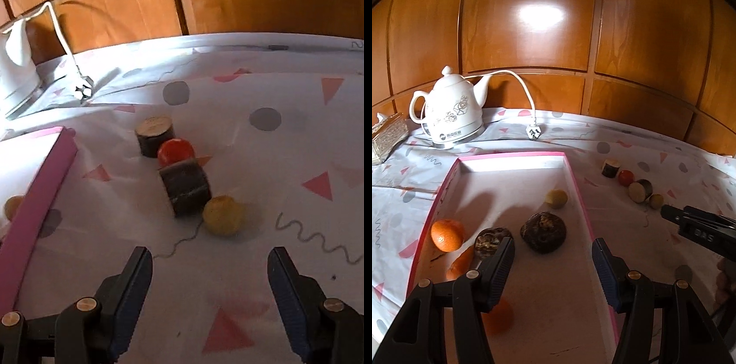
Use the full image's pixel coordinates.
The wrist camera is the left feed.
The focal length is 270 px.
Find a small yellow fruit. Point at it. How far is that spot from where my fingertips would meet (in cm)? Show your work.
Where the fingertips would meet: at (211, 253), depth ~ 12.9 cm
Small yellow fruit: at (224, 215), depth ~ 16.1 cm
Ahead = object depth - fingertip depth = 16.1 - 12.9 = 3.2 cm
Right of the fingertips ~ 0.8 cm
Down from the fingertips ~ -1.5 cm
Total distance = sqrt(ahead**2 + right**2 + down**2) = sqrt(3.2**2 + 0.8**2 + (-1.5)**2) = 3.6 cm
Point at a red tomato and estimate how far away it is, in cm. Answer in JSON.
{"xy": [176, 150], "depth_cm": 20.6}
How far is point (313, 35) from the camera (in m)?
0.33
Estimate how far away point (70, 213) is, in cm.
19.7
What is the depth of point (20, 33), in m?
0.32
